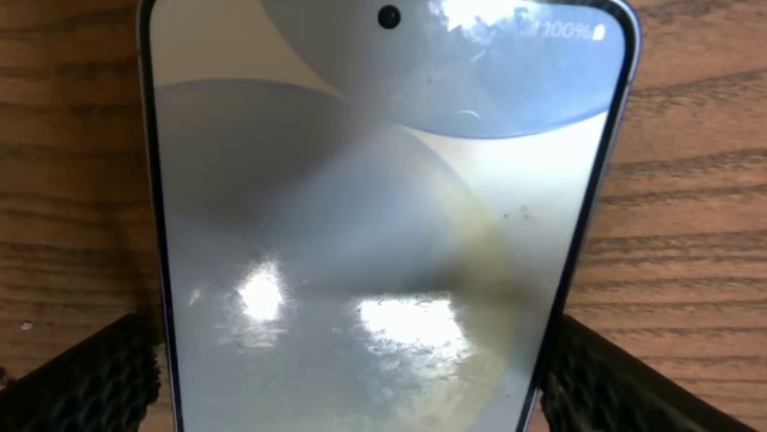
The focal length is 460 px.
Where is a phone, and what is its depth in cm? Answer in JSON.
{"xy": [375, 166], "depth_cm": 7.8}
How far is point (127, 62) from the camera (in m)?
0.08
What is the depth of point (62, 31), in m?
0.08
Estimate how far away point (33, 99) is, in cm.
8.3
